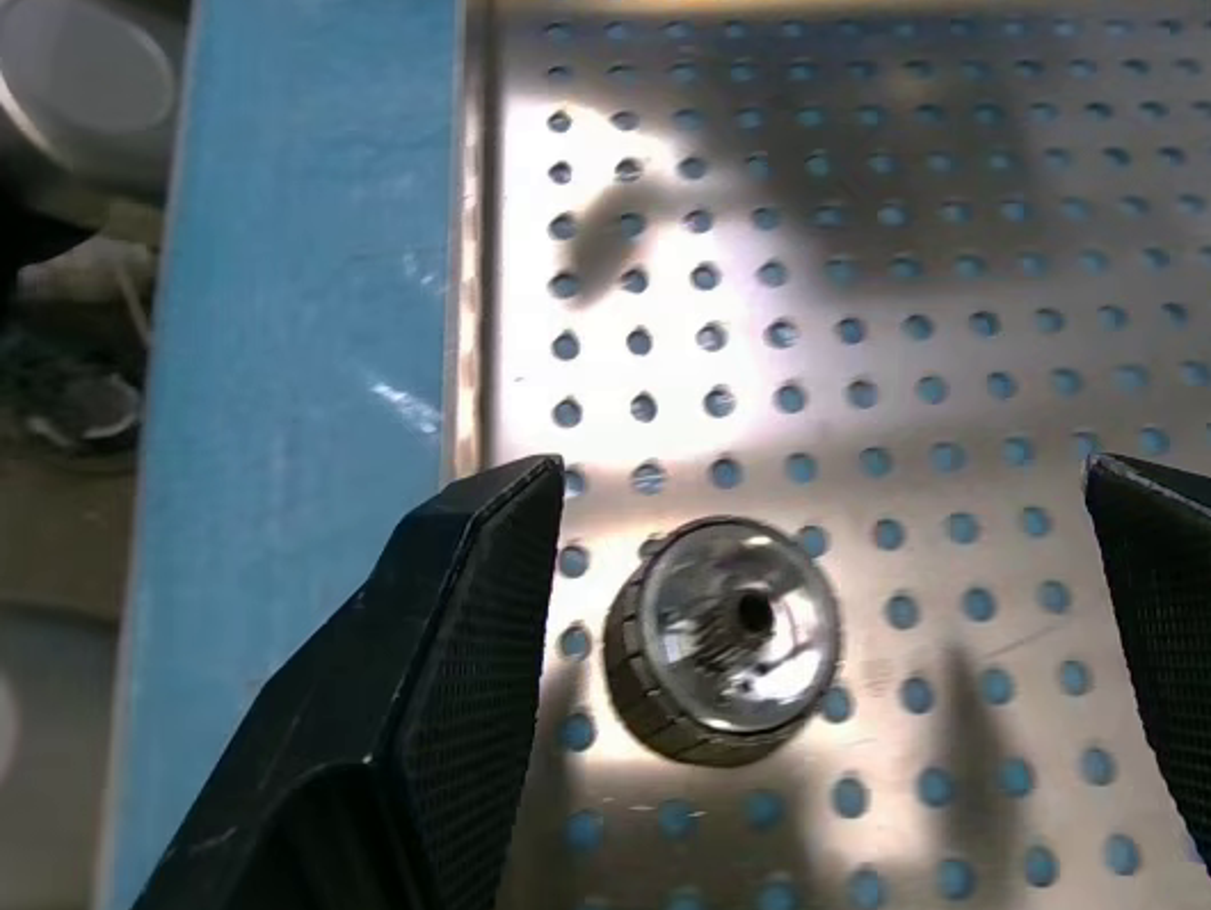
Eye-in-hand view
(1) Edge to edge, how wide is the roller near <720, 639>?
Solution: Close to 3.3 cm.
